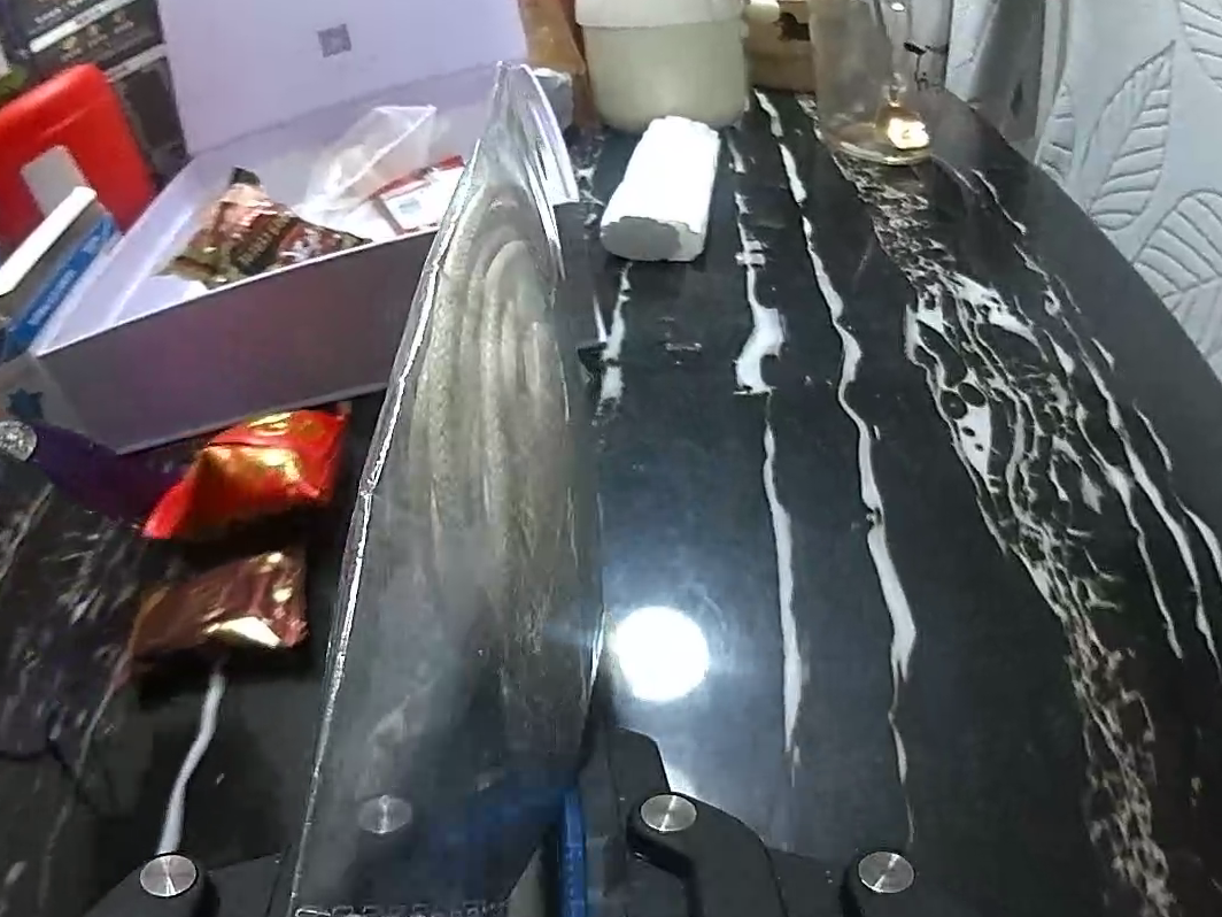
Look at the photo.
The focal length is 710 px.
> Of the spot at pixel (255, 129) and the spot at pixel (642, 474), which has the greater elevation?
the spot at pixel (255, 129)
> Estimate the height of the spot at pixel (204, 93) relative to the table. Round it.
10 centimetres
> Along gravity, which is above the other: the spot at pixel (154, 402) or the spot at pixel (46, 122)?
the spot at pixel (46, 122)
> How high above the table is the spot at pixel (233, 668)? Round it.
0 centimetres
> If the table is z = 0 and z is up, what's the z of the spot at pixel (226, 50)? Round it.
12 centimetres
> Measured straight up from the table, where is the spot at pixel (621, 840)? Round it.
7 centimetres
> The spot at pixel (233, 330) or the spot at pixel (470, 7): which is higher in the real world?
the spot at pixel (470, 7)
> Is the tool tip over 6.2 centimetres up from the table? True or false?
false
